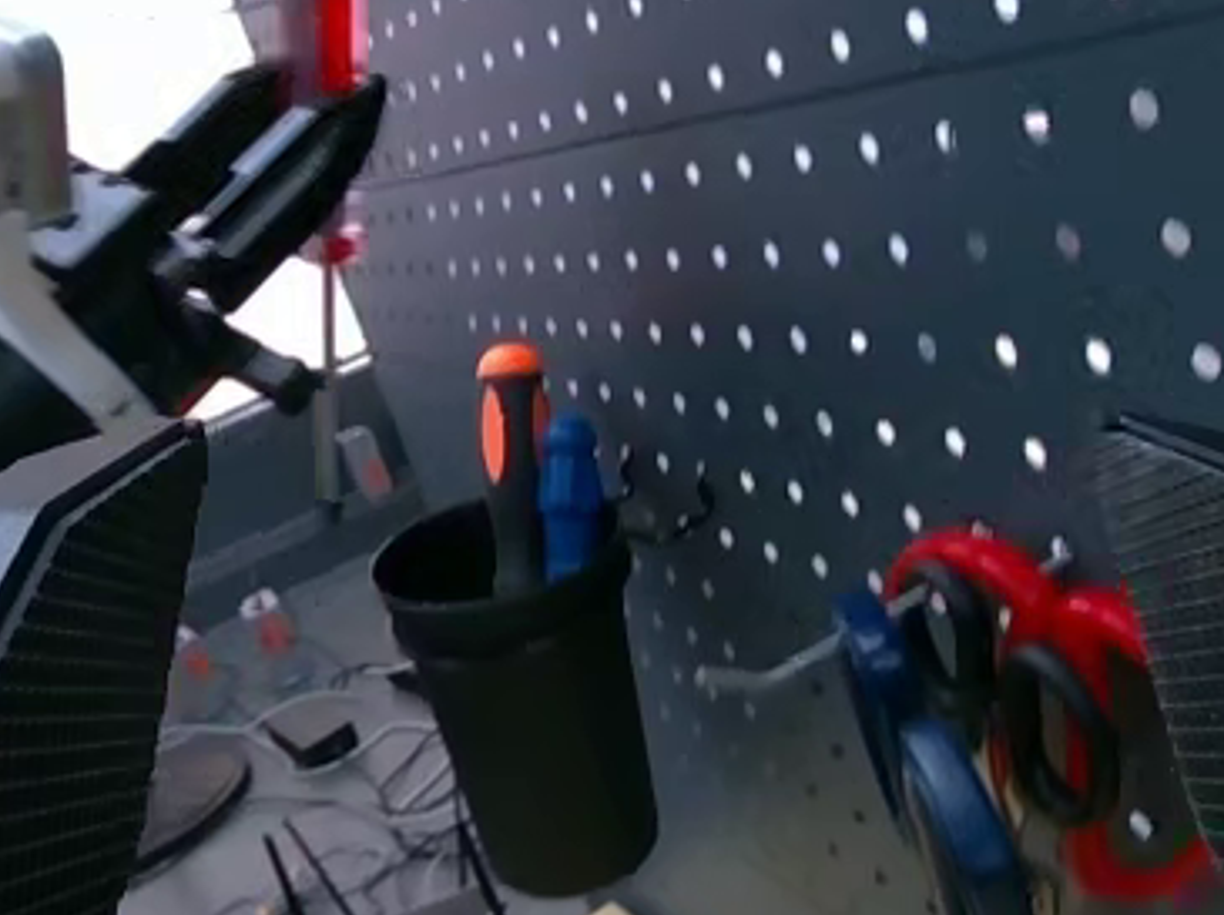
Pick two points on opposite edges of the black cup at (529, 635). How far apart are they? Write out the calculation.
True span ≈ 12.9 cm
Edge pixels: (478, 504), (623, 876)
Span in pixels = √((623 − 478)² + (876 − 504)²) = 399 px
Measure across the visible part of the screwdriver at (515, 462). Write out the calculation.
True span ≈ 7.7 cm
Edge pixels: (511, 343), (521, 591)
Span in pixels = √((521 − 511)² + (591 − 343)²) = 248 px
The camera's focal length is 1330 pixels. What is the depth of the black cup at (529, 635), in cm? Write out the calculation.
Depth = focal length × true span / span in pixels = 1330 × 12.9 / 399 = 43.0 cm
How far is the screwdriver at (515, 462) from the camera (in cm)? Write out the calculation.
Depth = focal length × true span / span in pixels = 1330 × 7.7 / 248 = 41.3 cm
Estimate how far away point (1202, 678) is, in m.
0.09
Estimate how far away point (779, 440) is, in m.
0.36
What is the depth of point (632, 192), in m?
0.38
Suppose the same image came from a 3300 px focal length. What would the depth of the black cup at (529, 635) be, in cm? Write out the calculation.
Depth = focal length × true span / span in pixels = 3300 × 12.9 / 399 = 106.7 cm
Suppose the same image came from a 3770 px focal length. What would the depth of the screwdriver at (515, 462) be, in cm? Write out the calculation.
Depth = focal length × true span / span in pixels = 3770 × 7.7 / 248 = 117.1 cm
